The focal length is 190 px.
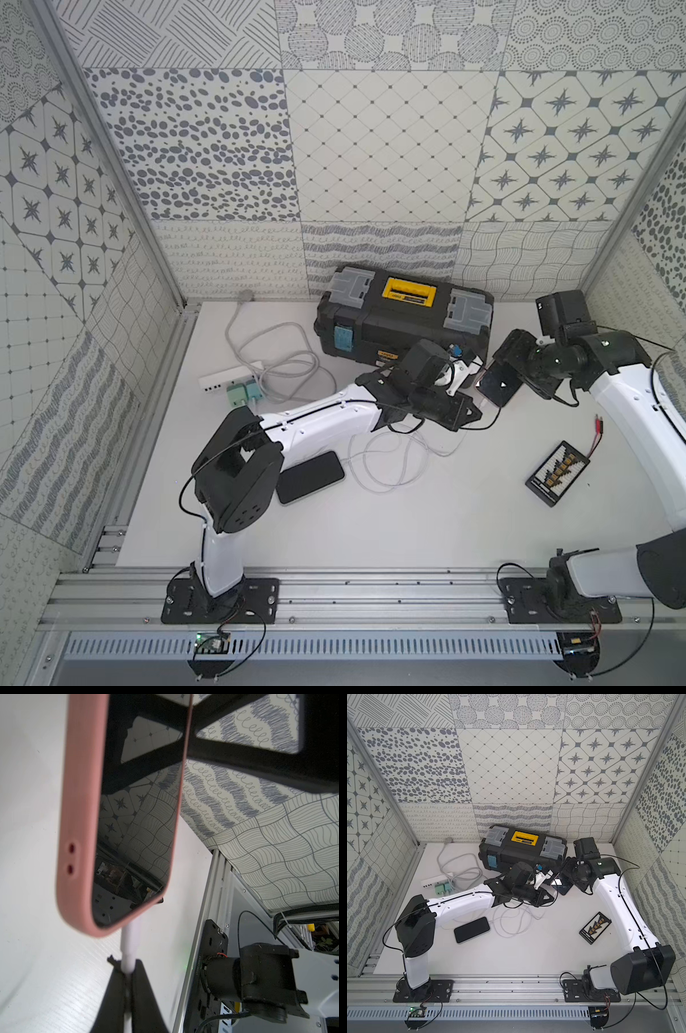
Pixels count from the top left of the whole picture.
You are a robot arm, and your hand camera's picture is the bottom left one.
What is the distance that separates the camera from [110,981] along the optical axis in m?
0.08

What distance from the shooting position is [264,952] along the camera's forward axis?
29.4 cm

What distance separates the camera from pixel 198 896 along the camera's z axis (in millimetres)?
452

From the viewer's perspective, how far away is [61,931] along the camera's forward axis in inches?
8.34

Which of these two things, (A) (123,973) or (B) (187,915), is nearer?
(A) (123,973)

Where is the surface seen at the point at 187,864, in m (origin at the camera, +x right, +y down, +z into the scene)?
(0.037, 0.001, 0.457)

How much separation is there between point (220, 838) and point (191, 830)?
9.0 cm

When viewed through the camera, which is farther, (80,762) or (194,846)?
(194,846)

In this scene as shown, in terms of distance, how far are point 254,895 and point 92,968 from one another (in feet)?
1.75

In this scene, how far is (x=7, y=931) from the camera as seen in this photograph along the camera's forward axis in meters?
0.17

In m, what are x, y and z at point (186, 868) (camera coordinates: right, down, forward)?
(0.032, 0.010, 0.445)

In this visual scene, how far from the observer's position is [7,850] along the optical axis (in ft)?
0.63

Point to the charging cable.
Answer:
(131, 941)

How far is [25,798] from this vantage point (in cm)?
22.7

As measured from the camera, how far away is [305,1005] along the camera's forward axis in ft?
0.84

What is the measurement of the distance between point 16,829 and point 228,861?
1.695 ft

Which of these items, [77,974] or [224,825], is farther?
[224,825]

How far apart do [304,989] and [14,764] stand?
1.457 ft
